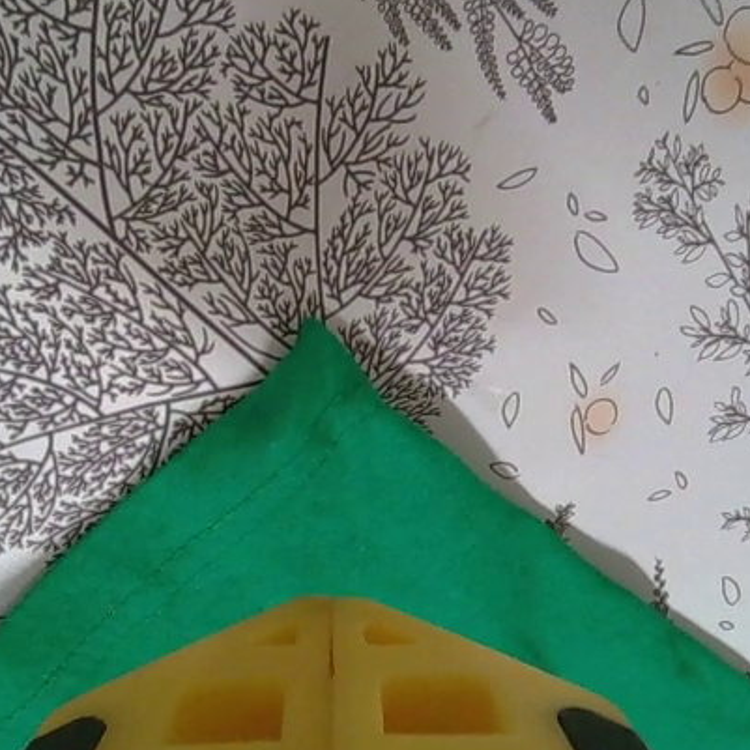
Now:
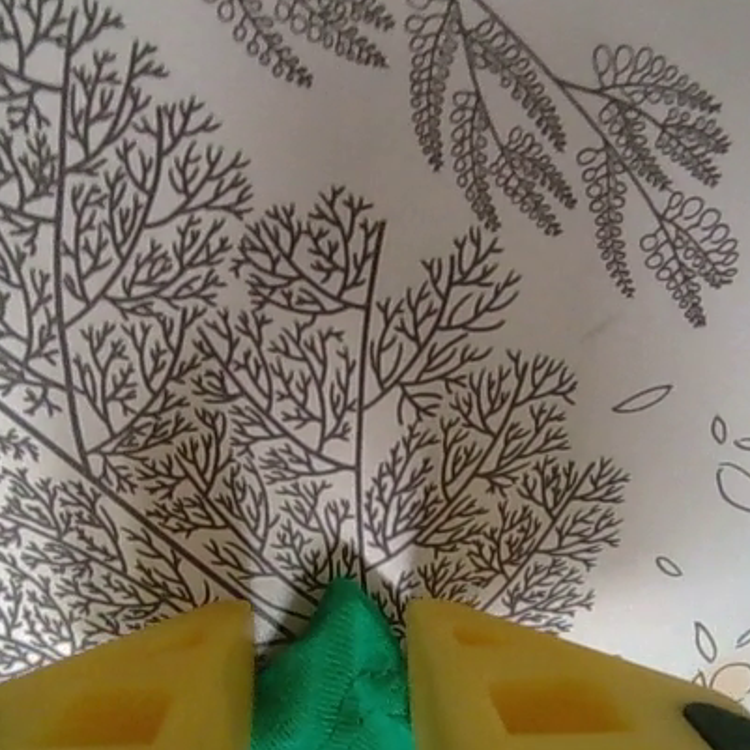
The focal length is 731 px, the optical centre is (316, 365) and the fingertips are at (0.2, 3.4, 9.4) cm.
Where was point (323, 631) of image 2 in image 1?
[295, 366]
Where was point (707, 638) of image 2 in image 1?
[580, 377]
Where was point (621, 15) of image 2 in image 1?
out of view
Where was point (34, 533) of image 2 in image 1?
[71, 288]
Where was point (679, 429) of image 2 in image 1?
[545, 203]
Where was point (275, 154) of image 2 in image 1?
out of view
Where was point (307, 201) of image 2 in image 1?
[274, 19]
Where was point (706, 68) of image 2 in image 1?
out of view
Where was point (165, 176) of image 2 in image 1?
out of view
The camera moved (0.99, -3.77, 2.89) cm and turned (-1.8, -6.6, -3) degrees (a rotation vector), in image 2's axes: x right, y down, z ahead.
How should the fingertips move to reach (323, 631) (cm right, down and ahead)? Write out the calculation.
Same point in image 1: (295, 366)
Lens distortion: small
With the camera's turn undone = (295, 366) rotated by (1.8, 6.6, 3) degrees = (380, 344)
Shift in y = 344 - 631 = -287 px
Pixels from centre = 344 - 365 = -21 px
Depth = (focal length × move down - pixels from centre × move ahead) / shift = (731 × (-3.77) - (-21) × 2.89) / (-287) = (-2755.87 - (-60.69)) / (-287) = -2695.18 / (-287) = 9.4 cm
Right of the camera = (x - centre x) × depth / focal length = (323 - 316) × 9.4 / 731 = 0.1 cm
Down from the camera = (y - centre y) × depth / focal length = (631 - 365) × 9.4 / 731 = 3.4 cm
From the fingertips = (right, down, depth) - fingertips = (0.1, 3.4, 9.4) - (0.2, 3.4, 9.4) = (-0.1, 0.0, 0.0) cm
Between the fingers? yes
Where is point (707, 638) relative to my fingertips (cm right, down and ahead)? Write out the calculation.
Same point in image 1: (580, 377)
Lens distortion: small
With the camera's turn undone = (580, 377) rotated by (1.8, 6.6, 3) degrees = (679, 371)
Shift in y = 371 - 638 = -267 px
Pixels from centre = 371 - 365 = 6 px
Depth = (focal length × move down - pixels from centre × move ahead) / shift = (731 × (-3.77) - 6 × 2.89) / (-267) = (-2755.87 - 17.34) / (-267) = -2773.21 / (-267) = 10.4 cm
Right of the camera = (x - centre x) × depth / focal length = (707 - 316) × 10.4 / 731 = 5.6 cm
Down from the camera = (y - centre y) × depth / focal length = (638 - 365) × 10.4 / 731 = 3.9 cm
From the fingertips = (right, down, depth) - fingertips = (5.6, 3.9, 10.4) - (0.2, 3.4, 9.4) = (5.4, 0.5, 1.0) cm
Between the fingers? no
